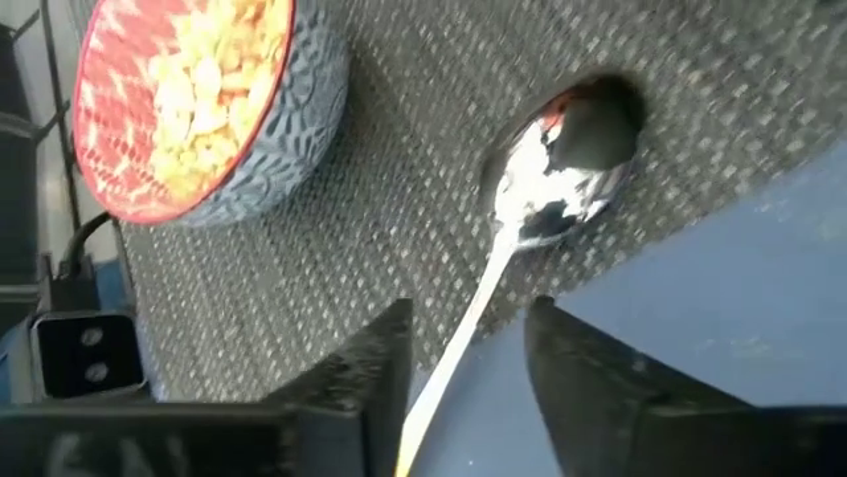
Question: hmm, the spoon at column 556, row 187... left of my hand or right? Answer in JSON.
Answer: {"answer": "right"}

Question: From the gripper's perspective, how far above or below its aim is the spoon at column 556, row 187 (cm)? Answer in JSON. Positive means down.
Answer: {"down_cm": -2.8}

